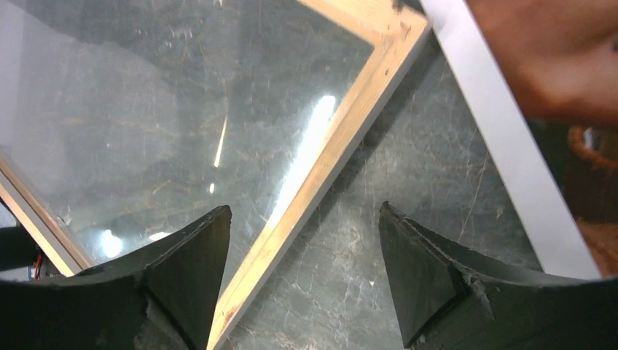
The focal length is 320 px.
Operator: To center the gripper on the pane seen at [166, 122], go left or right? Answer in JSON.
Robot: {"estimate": "left"}
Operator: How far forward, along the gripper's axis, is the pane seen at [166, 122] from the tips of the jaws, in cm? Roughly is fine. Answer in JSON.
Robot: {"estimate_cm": 14}
